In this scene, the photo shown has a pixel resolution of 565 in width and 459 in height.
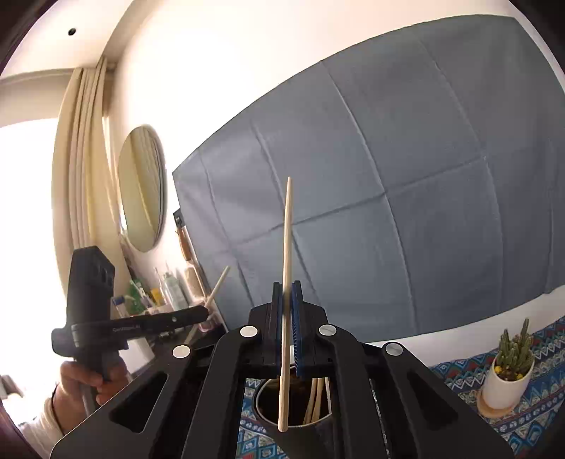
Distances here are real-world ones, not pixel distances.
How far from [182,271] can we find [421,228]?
2.482ft

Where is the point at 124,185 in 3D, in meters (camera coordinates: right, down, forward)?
(-0.831, -0.260, 0.911)

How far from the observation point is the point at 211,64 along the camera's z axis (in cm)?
48.5

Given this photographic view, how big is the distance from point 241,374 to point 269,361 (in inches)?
0.45

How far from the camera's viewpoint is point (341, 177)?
0.384 meters

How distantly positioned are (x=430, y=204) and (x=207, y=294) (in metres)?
0.675

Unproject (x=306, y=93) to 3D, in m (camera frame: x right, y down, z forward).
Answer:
(0.051, -0.290, 0.377)

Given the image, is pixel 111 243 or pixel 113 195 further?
pixel 113 195

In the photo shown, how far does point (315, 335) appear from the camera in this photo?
0.258 ft

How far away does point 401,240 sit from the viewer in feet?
1.139

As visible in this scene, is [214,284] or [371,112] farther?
[214,284]

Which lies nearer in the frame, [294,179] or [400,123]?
[400,123]

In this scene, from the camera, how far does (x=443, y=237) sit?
0.992 feet

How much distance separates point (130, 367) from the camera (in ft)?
1.427

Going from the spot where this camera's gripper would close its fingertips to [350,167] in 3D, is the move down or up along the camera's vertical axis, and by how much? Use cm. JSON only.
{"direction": "up", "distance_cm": 16.1}

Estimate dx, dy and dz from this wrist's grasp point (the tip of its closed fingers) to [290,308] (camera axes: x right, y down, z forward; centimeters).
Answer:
(0.4, 0.5, -1.2)

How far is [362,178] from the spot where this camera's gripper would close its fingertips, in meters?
0.308

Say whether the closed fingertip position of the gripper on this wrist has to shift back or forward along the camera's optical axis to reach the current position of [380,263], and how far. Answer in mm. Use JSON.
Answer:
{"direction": "forward", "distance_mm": 246}

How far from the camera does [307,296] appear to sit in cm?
47.9

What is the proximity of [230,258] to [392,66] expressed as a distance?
1.971 ft

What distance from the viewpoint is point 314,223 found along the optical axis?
0.431 metres

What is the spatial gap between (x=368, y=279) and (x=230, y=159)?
0.425 metres

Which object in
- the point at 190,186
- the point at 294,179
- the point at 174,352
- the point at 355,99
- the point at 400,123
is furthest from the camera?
the point at 190,186

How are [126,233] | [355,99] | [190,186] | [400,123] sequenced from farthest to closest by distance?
1. [126,233]
2. [190,186]
3. [355,99]
4. [400,123]

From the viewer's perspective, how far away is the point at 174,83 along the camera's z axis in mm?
588

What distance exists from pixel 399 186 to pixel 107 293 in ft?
1.506

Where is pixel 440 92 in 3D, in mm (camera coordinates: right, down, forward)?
(282, -253, 242)
